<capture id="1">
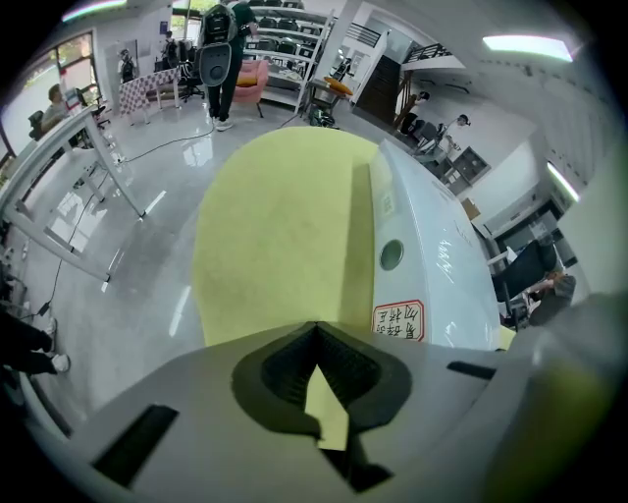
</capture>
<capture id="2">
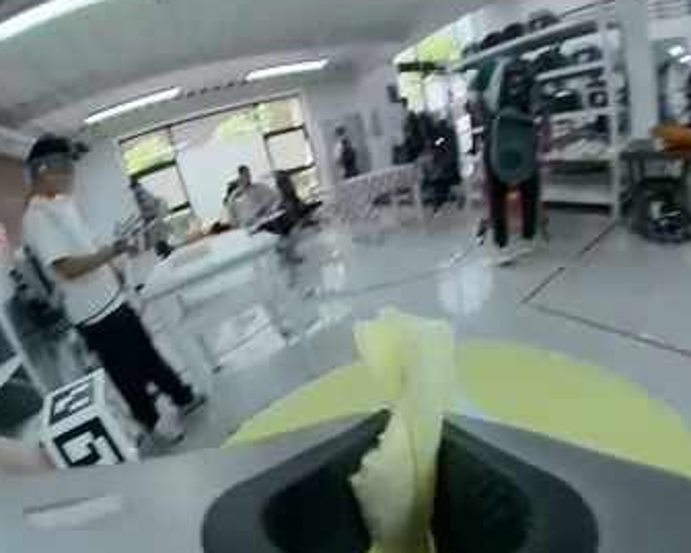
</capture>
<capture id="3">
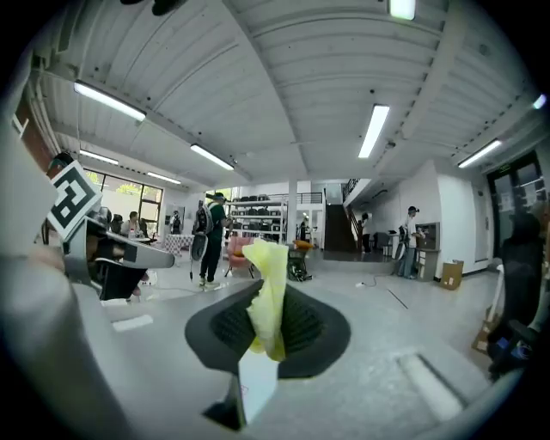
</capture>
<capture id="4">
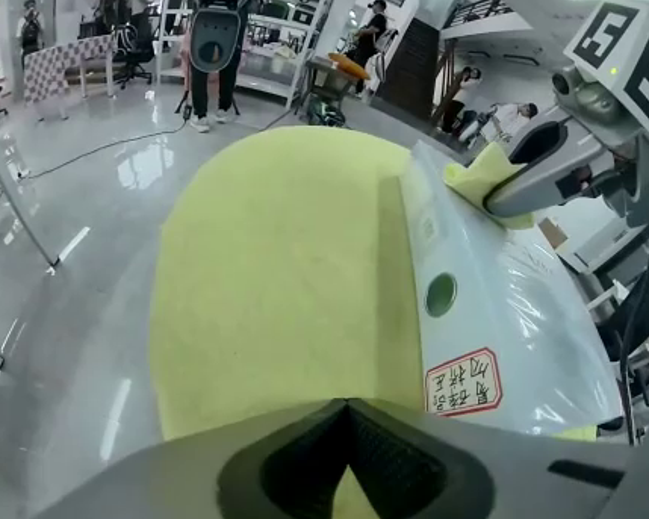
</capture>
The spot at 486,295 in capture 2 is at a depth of 183.0 centimeters.
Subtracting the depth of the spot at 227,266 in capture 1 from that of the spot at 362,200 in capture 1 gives 8.7 centimeters.
